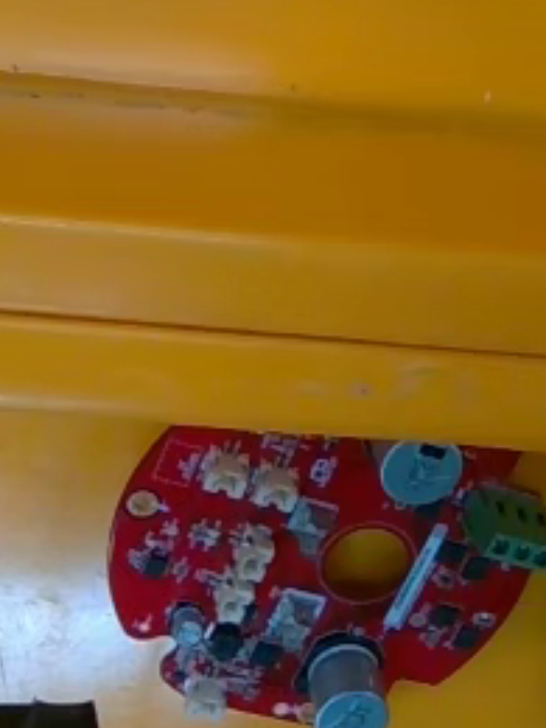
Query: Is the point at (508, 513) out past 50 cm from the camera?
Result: Nope.
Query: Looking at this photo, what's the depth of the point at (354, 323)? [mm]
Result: 157
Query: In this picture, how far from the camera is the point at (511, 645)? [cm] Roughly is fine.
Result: 26
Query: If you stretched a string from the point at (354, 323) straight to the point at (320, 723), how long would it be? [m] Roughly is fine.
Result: 0.12
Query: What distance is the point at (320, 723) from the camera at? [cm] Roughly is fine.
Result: 24
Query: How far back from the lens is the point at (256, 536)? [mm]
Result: 234
